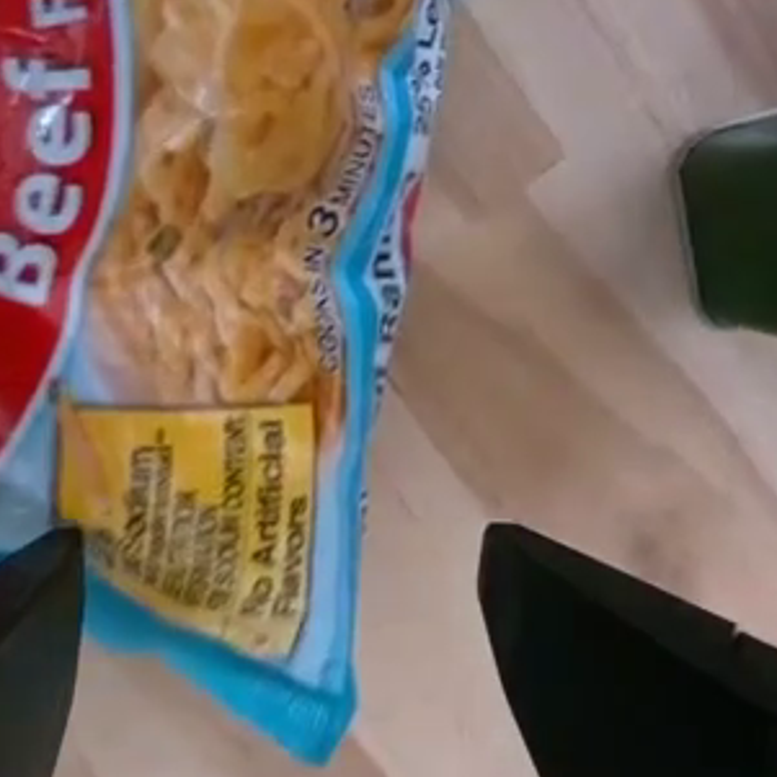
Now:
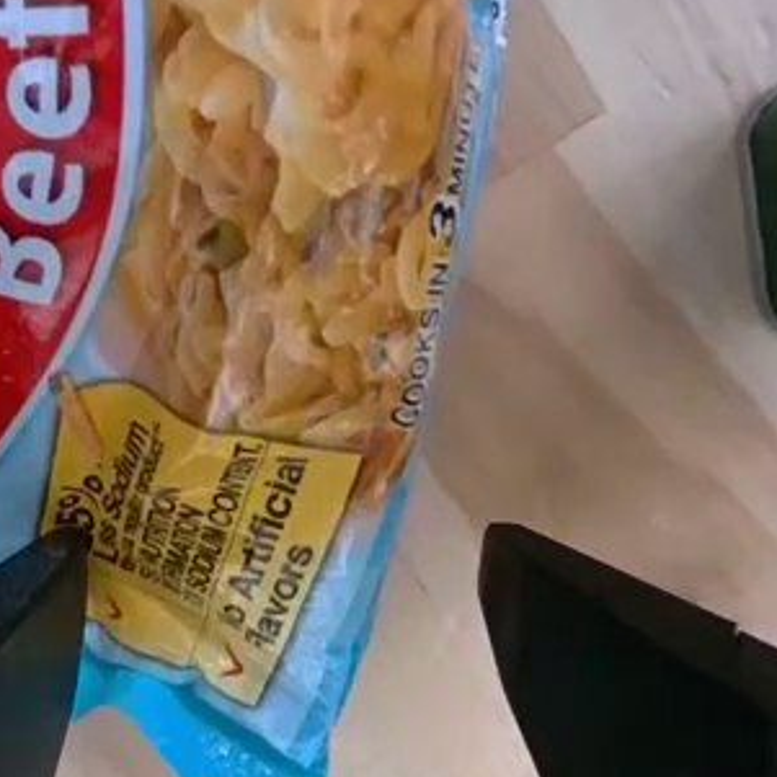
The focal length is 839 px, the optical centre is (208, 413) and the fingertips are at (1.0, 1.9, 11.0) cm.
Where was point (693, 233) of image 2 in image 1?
[639, 251]
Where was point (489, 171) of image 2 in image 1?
[465, 208]
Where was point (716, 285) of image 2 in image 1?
[659, 292]
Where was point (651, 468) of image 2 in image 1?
[617, 442]
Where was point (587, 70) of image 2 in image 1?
[549, 126]
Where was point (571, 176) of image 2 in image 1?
[539, 212]
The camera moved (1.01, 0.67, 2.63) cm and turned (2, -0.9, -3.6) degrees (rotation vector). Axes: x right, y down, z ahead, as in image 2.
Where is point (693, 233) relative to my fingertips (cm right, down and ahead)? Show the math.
Same point in image 1: (639, 251)
Lens distortion: small
With the camera's turn undone = (639, 251) rotated by (-2, 0.9, 3.6) degrees = (662, 308)
Shift in y = 308 - 233 = 75 px
Pixels from centre = 308 - 413 = -105 px
Depth = (focal length * move down - pixels from centre * move ahead) / shift = (839 * 0.67 - (-105) * 2.63) / 75 = (562.13 - (-276.15)) / 75 = 838.28 / 75 = 11.2 cm
Right of the camera = (x - centre x) * depth / focal length = (693 - 208) * 11.2 / 839 = 6.5 cm
Down from the camera = (y - centre y) * depth / focal length = (233 - 413) * 11.2 / 839 = -2.4 cm
From the fingertips = (right, down, depth) - fingertips = (6.5, -2.4, 11.2) - (1.0, 1.9, 11.0) = (5.5, -4.3, 0.2) cm
Is that point where the fingertips would close? no
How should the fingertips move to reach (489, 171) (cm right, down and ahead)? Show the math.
Same point in image 1: (465, 208)
Lens distortion: small
With the camera's turn undone = (465, 208) rotated by (-2, 0.9, 3.6) degrees = (489, 255)
Shift in y = 255 - 171 = 84 px
Pixels from centre = 255 - 413 = -158 px
Depth = (focal length * move down - pixels from centre * move ahead) / shift = (839 * 0.67 - (-158) * 2.63) / 84 = (562.13 - (-415.54)) / 84 = 977.67 / 84 = 11.6 cm
Right of the camera = (x - centre x) * depth / focal length = (489 - 208) * 11.6 / 839 = 3.9 cm
Down from the camera = (y - centre y) * depth / focal length = (171 - 413) * 11.6 / 839 = -3.3 cm
From the fingertips = (right, down, depth) - fingertips = (3.9, -3.3, 11.6) - (1.0, 1.9, 11.0) = (2.9, -5.2, 0.6) cm
Is that point where the fingertips would close? no
